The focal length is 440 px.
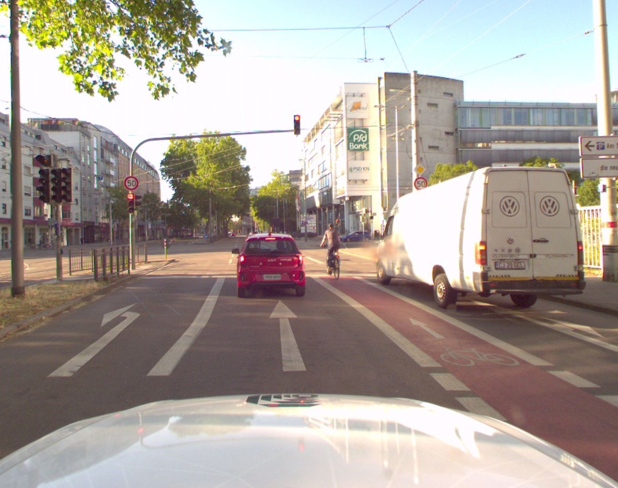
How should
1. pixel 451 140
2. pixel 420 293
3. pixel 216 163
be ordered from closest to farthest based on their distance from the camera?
pixel 420 293 < pixel 216 163 < pixel 451 140

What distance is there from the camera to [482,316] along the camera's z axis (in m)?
8.03

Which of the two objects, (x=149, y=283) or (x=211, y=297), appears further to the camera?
(x=149, y=283)

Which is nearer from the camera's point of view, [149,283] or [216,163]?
[149,283]

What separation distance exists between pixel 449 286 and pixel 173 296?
243 inches

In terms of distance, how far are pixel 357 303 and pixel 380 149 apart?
207 feet

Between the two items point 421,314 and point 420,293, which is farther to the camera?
point 420,293

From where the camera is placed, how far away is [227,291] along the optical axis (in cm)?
1103

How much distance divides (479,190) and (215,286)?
7222 mm

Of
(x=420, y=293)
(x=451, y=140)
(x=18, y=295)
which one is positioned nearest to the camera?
(x=18, y=295)

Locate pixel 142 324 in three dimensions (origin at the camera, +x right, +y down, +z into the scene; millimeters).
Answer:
(-2733, 1284, 6988)

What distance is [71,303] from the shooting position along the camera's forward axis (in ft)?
28.6

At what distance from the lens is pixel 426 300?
395 inches

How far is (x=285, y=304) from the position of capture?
29.7ft

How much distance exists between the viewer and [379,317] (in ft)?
25.5

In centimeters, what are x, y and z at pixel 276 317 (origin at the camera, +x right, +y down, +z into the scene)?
(-61, 125, 762)

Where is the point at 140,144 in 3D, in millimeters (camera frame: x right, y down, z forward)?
(-7026, -4060, 17419)

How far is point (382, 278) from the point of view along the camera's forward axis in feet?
42.5

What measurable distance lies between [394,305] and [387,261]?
3319 mm

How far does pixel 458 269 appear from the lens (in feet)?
27.2

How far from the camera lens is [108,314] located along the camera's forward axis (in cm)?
793

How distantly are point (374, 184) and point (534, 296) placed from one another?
64085 millimetres

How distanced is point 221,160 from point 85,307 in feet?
205
